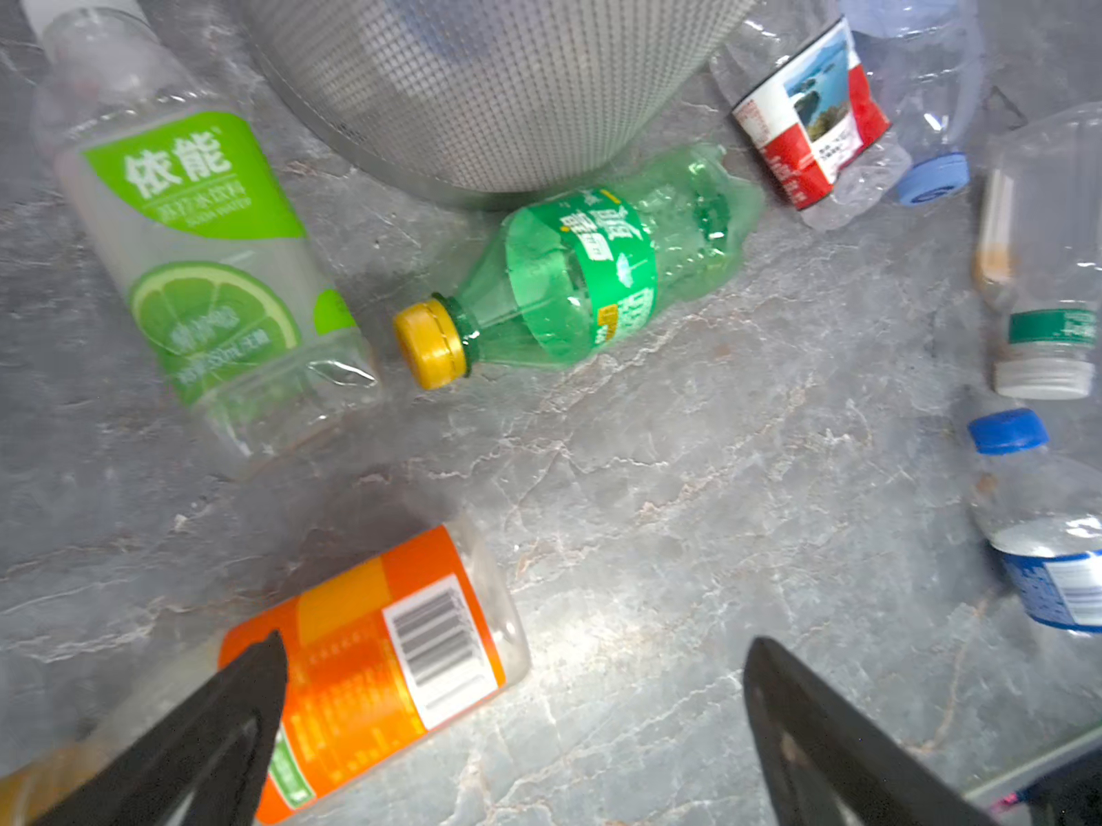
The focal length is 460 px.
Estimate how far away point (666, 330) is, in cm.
24.3
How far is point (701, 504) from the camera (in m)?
0.24
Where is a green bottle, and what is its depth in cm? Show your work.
Location: (597, 256)
Edge pixels: (550, 200), (613, 340)
Size in the image = √((613 − 550)² + (340 − 200)²) = 154 px
Physical size ≈ 5.5 cm
Distance from the camera = focal length × physical size / size in the image = 460 × 5.5 / 154 = 16.4 cm
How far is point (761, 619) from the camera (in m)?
0.24
